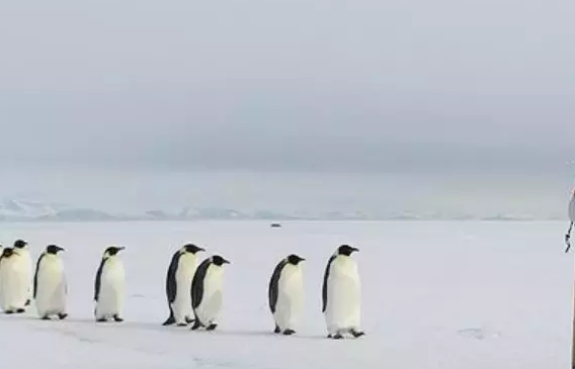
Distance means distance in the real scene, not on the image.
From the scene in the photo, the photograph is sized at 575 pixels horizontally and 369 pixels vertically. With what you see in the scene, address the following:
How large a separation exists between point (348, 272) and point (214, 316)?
183 centimetres

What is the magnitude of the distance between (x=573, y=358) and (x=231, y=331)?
4748 millimetres

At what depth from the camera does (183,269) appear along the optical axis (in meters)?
11.2

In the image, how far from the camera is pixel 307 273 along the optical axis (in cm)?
2063

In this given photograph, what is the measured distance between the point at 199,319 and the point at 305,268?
38.0 ft

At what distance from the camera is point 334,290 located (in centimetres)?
942

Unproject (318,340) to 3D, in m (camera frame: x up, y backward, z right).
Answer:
(-1.52, -9.18, 0.30)

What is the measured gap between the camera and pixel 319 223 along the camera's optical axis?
244ft

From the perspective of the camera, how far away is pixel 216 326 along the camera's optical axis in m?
10.5

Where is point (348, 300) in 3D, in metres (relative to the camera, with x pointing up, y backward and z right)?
(-1.16, -9.36, 0.61)

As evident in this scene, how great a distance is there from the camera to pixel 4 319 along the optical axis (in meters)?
11.6

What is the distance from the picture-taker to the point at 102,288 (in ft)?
37.2

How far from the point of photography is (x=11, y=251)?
1291 centimetres

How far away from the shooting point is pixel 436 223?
249 feet

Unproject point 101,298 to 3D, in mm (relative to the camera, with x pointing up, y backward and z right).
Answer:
(-1372, -11349, -2226)
